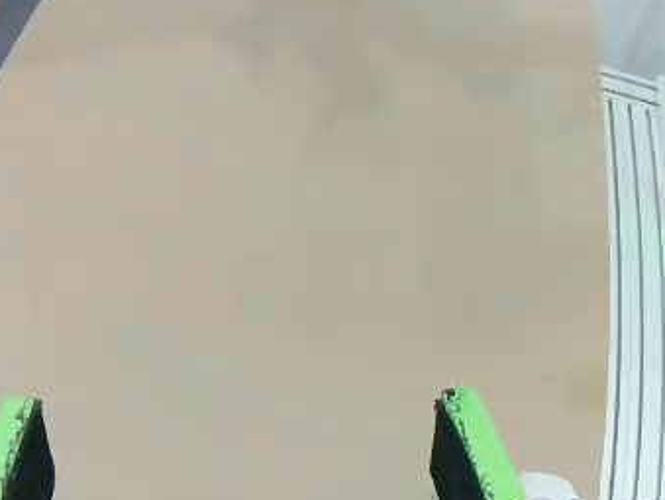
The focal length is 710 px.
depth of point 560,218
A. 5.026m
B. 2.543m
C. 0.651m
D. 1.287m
C
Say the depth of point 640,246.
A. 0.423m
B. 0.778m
B
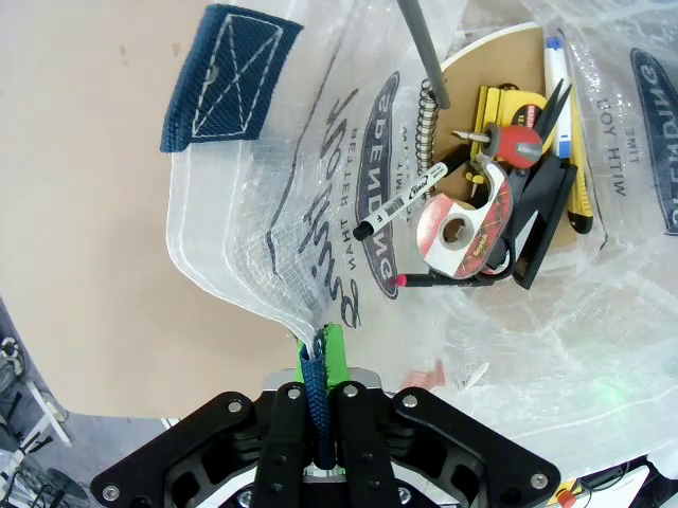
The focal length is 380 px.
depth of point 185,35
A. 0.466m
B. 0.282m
B
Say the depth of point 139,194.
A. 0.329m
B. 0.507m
A
